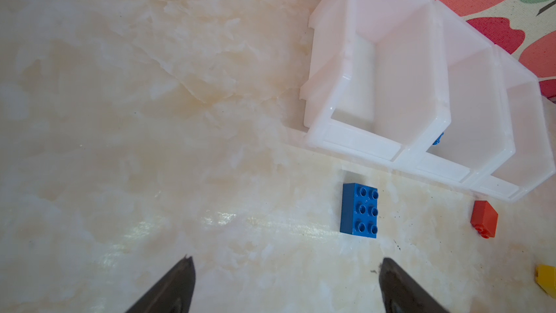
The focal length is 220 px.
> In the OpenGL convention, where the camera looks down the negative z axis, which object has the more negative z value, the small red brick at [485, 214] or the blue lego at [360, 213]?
the small red brick
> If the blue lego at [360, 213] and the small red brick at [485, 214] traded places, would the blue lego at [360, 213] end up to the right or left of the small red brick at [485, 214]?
right
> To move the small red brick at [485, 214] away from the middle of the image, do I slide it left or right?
right
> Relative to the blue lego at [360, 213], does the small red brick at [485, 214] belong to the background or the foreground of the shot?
the background
